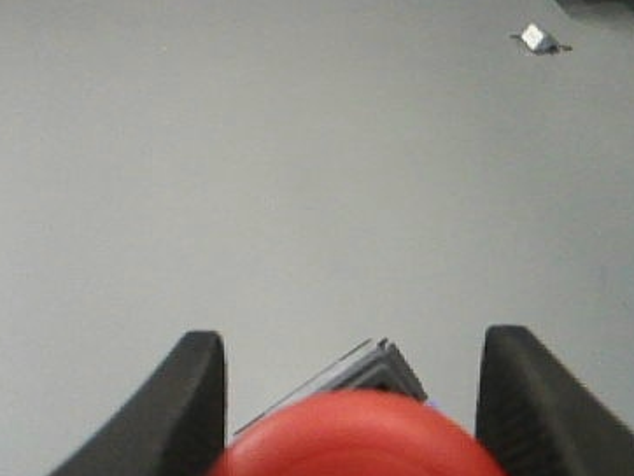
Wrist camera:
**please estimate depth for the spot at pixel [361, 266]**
1605 mm

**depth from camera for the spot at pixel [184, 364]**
111 mm

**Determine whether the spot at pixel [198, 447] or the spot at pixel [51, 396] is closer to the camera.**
The spot at pixel [198, 447]

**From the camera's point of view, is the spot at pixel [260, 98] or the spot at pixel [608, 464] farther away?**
The spot at pixel [260, 98]

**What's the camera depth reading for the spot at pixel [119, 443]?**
92 mm

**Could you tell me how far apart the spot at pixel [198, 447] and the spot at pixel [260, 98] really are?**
1974 mm

